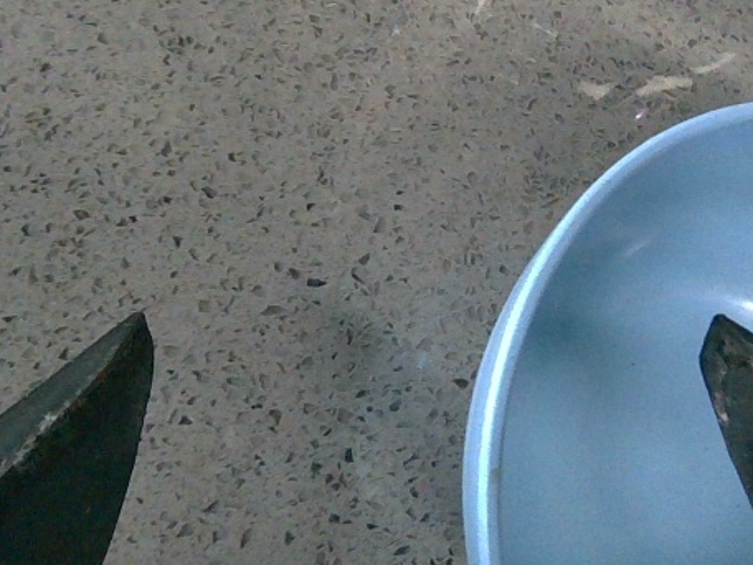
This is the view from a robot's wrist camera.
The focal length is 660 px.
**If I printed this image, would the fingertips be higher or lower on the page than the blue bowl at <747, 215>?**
Lower.

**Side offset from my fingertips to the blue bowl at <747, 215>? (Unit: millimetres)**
73 millimetres to the right.

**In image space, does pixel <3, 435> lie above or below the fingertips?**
Below.

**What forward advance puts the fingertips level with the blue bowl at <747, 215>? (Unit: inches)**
1.6 inches.

